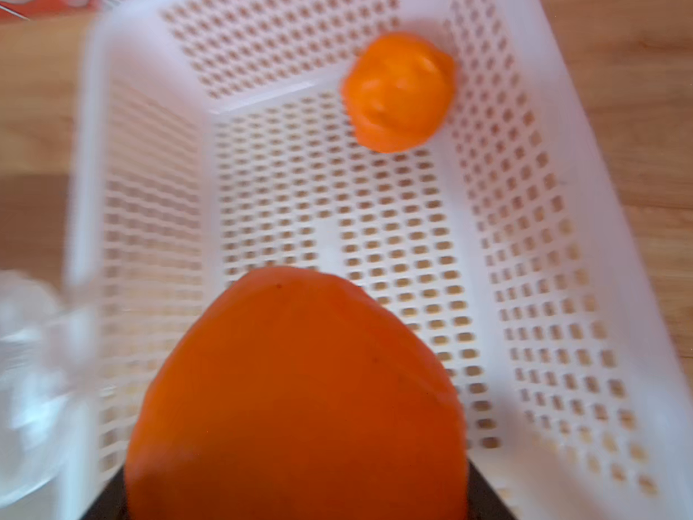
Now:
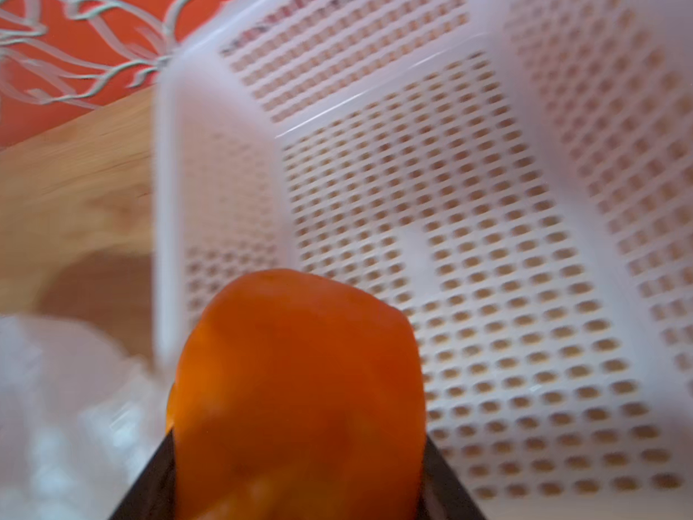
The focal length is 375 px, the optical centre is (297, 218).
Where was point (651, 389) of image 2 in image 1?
[491, 373]
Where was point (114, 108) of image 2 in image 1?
[45, 25]
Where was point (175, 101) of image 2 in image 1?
[123, 46]
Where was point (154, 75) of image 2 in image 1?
[98, 2]
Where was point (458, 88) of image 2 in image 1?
hidden
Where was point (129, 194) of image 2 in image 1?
[53, 125]
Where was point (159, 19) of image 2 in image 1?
out of view
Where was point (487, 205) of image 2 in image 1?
[393, 210]
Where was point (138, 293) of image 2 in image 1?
[52, 231]
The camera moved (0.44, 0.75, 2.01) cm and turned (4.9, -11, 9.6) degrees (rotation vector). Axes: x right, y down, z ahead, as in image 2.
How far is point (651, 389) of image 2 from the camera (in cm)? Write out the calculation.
In image 1: (491, 373)
Lens distortion: small, but non-square pixels can throw off triangulation
Depth ≈ 18.2 cm
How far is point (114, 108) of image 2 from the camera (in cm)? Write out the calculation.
In image 1: (45, 25)
Lens distortion: small, but non-square pixels can throw off triangulation
Depth ≈ 50.5 cm
